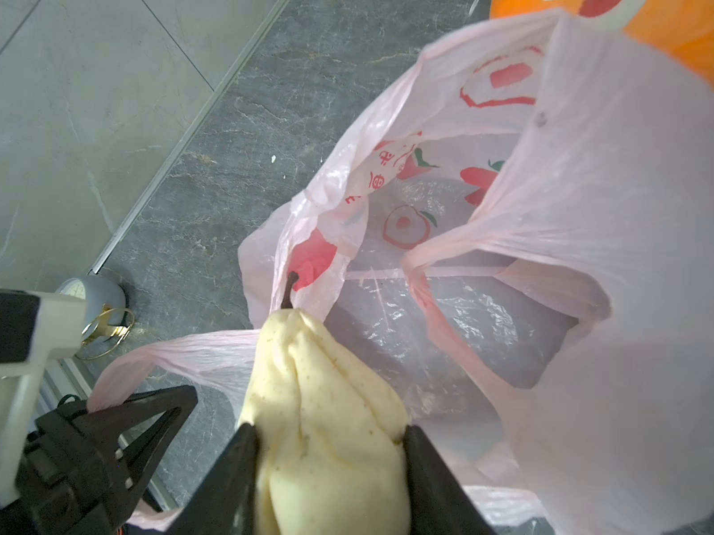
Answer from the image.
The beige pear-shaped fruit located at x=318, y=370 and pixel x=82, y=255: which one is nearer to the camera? beige pear-shaped fruit located at x=318, y=370
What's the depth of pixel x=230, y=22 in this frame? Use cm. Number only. 48.4
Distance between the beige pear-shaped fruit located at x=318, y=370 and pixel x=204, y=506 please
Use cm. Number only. 3.9
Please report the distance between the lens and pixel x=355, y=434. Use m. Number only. 0.078
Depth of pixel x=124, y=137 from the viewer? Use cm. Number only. 44.6
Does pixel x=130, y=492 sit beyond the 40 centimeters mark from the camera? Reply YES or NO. NO
